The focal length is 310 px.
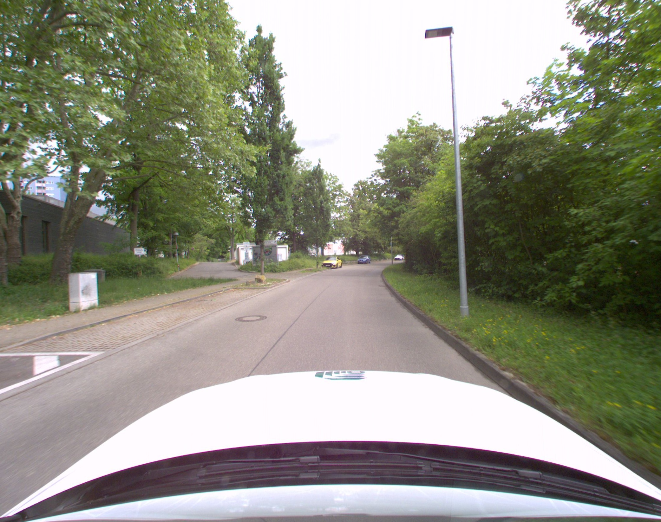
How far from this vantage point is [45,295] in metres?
11.6

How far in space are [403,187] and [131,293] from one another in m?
17.9

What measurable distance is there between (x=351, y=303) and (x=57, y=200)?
124 feet

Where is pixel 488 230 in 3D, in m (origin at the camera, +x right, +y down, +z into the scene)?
(3.93, -0.75, 7.55)

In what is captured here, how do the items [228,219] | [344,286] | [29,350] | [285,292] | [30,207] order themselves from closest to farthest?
[29,350]
[285,292]
[344,286]
[30,207]
[228,219]

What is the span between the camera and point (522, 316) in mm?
5881

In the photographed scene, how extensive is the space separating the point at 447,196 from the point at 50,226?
3408 centimetres

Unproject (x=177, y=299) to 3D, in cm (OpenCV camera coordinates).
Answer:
(-554, 136, 1129)

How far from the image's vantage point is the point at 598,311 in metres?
5.41

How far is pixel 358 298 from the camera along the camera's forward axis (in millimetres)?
11365

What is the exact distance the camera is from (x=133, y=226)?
90.6 ft

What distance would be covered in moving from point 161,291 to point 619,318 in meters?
14.6

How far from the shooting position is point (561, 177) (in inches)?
245

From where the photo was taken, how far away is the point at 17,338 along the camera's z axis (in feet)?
19.9

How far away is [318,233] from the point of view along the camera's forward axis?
1242 inches

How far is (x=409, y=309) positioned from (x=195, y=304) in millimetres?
7045

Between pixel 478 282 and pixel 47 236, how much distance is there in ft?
115

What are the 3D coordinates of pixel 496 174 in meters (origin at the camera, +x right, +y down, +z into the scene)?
(3.95, -2.03, 7.20)

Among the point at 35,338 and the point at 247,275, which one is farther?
the point at 247,275

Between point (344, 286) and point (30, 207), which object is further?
point (30, 207)

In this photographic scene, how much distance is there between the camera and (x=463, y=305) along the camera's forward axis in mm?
7504

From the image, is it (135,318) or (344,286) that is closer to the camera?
(135,318)

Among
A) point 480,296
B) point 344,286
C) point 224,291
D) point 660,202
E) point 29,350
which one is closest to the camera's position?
point 660,202
